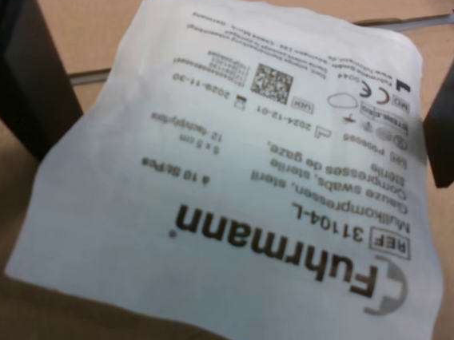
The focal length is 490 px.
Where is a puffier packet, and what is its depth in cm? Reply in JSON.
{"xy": [233, 194], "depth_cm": 8.6}
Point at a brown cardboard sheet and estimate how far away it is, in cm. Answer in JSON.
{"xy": [88, 20], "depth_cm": 14.7}
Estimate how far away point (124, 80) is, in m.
0.099
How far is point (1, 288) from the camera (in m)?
0.095
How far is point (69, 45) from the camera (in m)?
0.139
